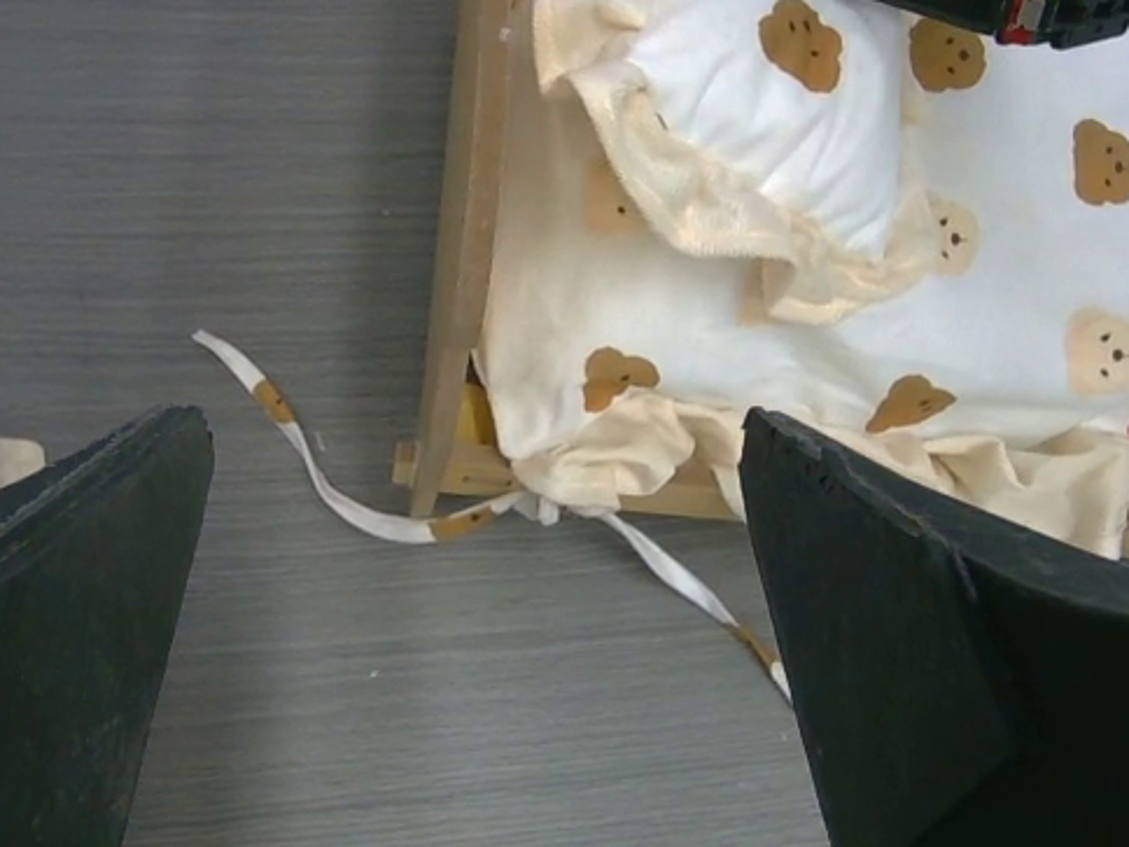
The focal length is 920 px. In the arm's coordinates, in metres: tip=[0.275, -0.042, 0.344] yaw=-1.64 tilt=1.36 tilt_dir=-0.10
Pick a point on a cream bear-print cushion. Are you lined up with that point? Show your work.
Cream bear-print cushion: at (738, 87)
Going straight down, the gripper lands at: (397, 663)
Offset right in the picture: about 0.107 m
Offset up in the picture: about 0.172 m
Picture right, in the arm's axes = (cos(yaw), sin(yaw)) = (cos(-1.64), sin(-1.64)) = (-0.069, -0.998)
Picture up, in the arm's axes = (-sin(yaw), cos(yaw)) = (0.998, -0.069)
Move = offset right * picture right + offset up * picture up = 0.107 * (-0.069, -0.998) + 0.172 * (0.998, -0.069) = (0.164, -0.119) m
Goal = tip + move = (0.275, -0.042) + (0.164, -0.119) = (0.439, -0.161) m
Distance to move = sqrt(0.164^2 + (-0.119)^2) = 0.203 m
Lined up (within 0.02 m)? 0.203 >= 0.02, so no
